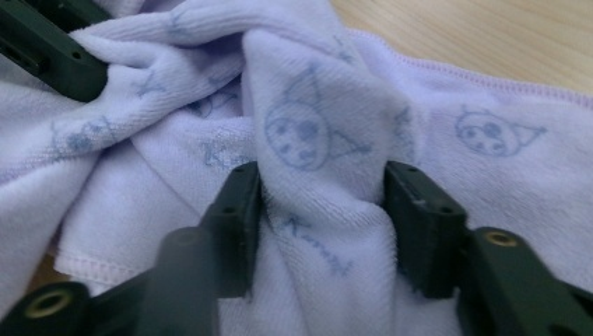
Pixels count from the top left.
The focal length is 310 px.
does point (270, 300) exceed 100 millimetres in distance from the camera
(A) Yes (B) No
B
point (283, 42) or point (105, 35) nearer to camera
(A) point (105, 35) (B) point (283, 42)
B
What's the spatial distance between point (220, 98) and point (98, 128)?
(A) 32 millimetres (B) 86 millimetres (C) 53 millimetres
C
In this image, is point (575, 58) over 70 millimetres away from the camera?
(A) No (B) Yes
B
Along the viewing direction, how far away is point (220, 98)?
(A) 141 millimetres (B) 213 millimetres
A
